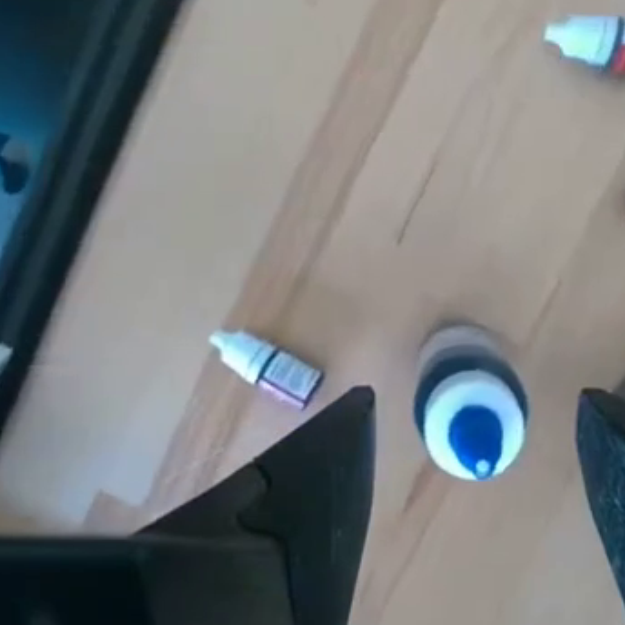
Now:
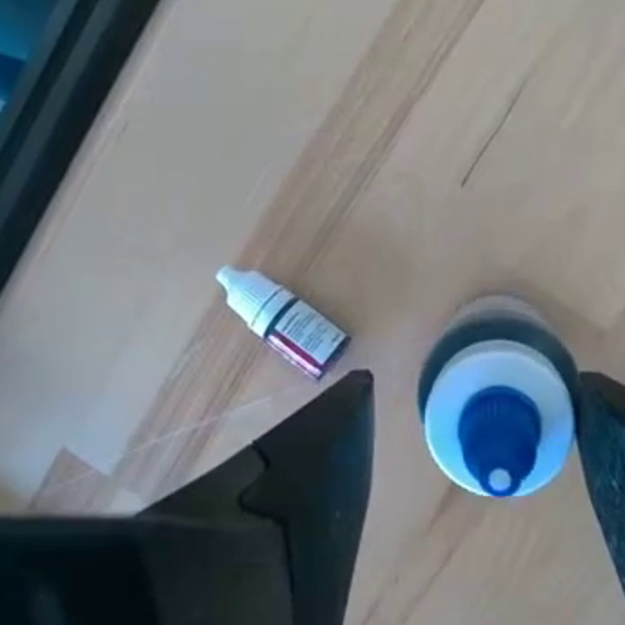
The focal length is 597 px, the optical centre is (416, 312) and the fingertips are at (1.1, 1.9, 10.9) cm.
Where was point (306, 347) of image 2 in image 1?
[290, 387]
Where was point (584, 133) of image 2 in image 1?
[488, 190]
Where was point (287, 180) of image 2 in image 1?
[258, 254]
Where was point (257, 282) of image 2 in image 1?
[245, 340]
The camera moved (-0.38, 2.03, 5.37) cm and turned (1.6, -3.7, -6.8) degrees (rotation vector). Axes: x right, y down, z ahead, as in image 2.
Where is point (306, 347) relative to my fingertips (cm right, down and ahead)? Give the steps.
Same point in image 1: (290, 387)
Lens distortion: small
Without the rotation = (290, 387) rotated by (-1.6, 3.7, 6.8) degrees = (320, 390)
Parallax in y = 390 - 347 = 43 px
Pixels from centre = 390 - 312 = 78 px
Depth = (focal length * move down - pixels from centre * move ahead) / parallax = (597 * 2.03 - 78 * 5.37) / 43 = (1211.91 - 418.86) / 43 = 793.05 / 43 = 18.4 cm
Right of the camera = (x - centre x) * depth / focal length = (306 - 416) * 18.4 / 597 = -3.4 cm
Down from the camera = (y - centre y) * depth / focal length = (347 - 312) * 18.4 / 597 = 1.1 cm
Offset = (right, down, depth) - fingertips = (-3.4, 1.1, 18.4) - (1.1, 1.9, 10.9) = (-4.5, -0.8, 7.5) cm
Between the fingers? no
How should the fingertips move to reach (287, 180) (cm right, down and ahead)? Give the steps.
Same point in image 1: (258, 254)
Lens distortion: small
Without the rotation = (258, 254) rotated by (-1.6, 3.7, 6.8) degrees = (306, 256)
Parallax in y = 256 - 180 = 76 px
Pixels from centre = 256 - 312 = -56 px
Depth = (focal length * move down - pixels from centre * move ahead) / parallax = (597 * 2.03 - (-56) * 5.37) / 76 = (1211.91 - (-300.72)) / 76 = 1512.63 / 76 = 19.9 cm
Right of the camera = (x - centre x) * depth / focal length = (287 - 416) * 19.9 / 597 = -4.3 cm
Down from the camera = (y - centre y) * depth / focal length = (180 - 312) * 19.9 / 597 = -4.4 cm
Offset = (right, down, depth) - fingertips = (-4.3, -4.4, 19.9) - (1.1, 1.9, 10.9) = (-5.4, -6.3, 9.0) cm
Between the fingers? no
